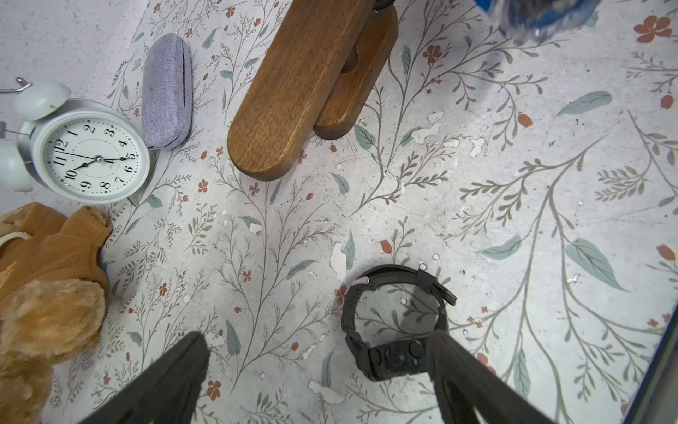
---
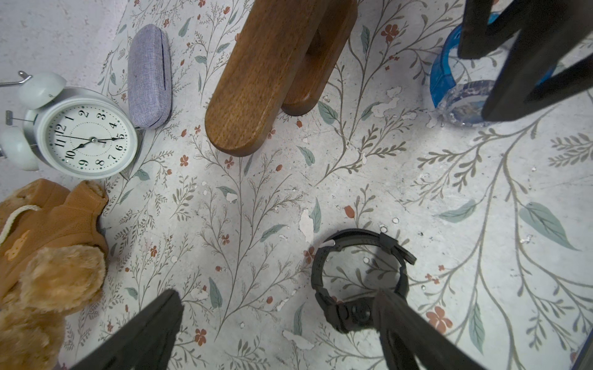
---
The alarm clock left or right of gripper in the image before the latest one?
left
